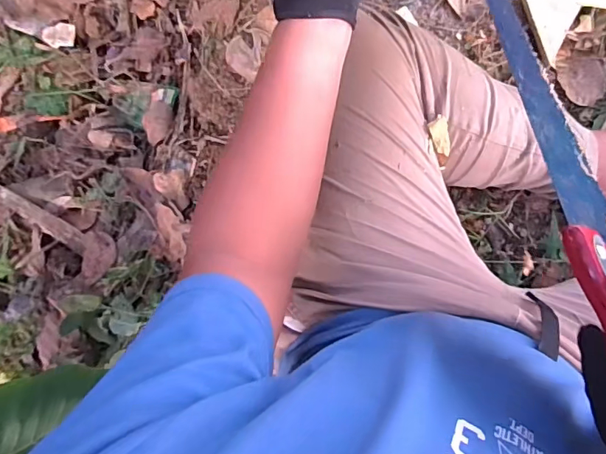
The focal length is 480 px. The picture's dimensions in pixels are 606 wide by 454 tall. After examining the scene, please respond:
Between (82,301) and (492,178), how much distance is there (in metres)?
0.64

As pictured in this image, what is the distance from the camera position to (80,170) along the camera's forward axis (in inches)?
36.98

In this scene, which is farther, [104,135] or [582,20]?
[104,135]

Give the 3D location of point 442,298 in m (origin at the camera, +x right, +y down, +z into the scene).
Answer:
(0.148, 0.075, 0.483)

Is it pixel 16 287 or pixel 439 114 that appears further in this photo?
pixel 16 287

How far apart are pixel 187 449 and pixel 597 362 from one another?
0.25 m

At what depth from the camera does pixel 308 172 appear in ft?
1.41

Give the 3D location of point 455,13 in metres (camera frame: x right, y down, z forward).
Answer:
(0.229, -0.319, 0.671)

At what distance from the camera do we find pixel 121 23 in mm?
978

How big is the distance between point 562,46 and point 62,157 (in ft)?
2.90

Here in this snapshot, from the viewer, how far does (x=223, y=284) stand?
0.39 m

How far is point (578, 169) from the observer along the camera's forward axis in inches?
13.77

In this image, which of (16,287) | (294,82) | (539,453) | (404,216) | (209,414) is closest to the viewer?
(209,414)

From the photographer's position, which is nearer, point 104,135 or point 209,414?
point 209,414

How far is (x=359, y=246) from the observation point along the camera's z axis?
20.26 inches

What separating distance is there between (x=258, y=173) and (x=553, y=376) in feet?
1.02

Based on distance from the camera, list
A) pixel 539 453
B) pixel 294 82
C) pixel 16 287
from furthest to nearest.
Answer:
1. pixel 16 287
2. pixel 294 82
3. pixel 539 453

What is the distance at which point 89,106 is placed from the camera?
3.117 feet

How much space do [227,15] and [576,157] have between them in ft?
1.95

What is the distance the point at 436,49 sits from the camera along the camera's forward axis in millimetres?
525

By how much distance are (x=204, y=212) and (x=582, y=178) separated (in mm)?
313

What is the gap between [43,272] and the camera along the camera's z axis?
0.92 m

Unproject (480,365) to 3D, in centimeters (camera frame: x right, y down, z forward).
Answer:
(14.7, 11.4, 37.5)
